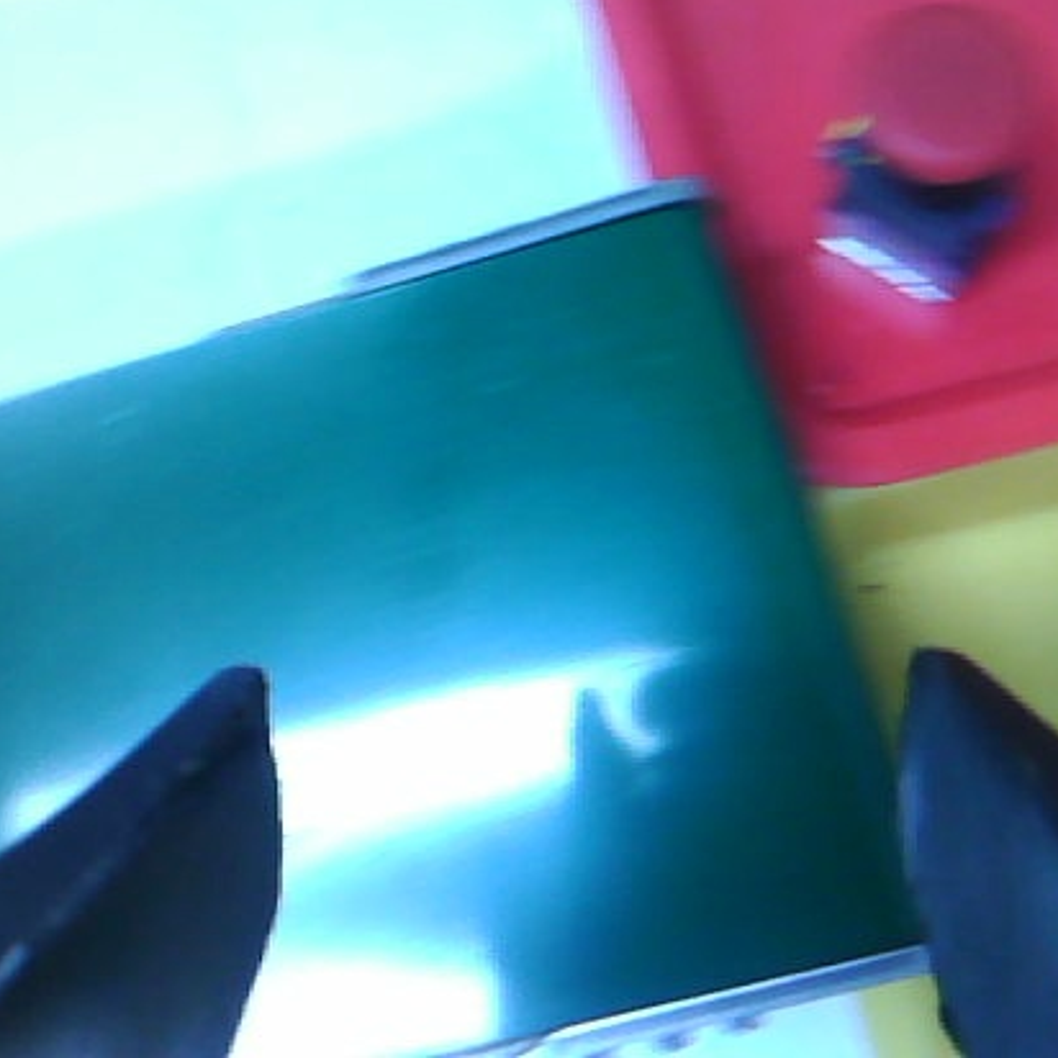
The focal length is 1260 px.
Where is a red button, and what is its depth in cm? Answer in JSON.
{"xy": [946, 68], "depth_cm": 26.1}
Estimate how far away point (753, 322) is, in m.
0.261
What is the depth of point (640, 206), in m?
0.266
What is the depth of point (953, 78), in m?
0.260
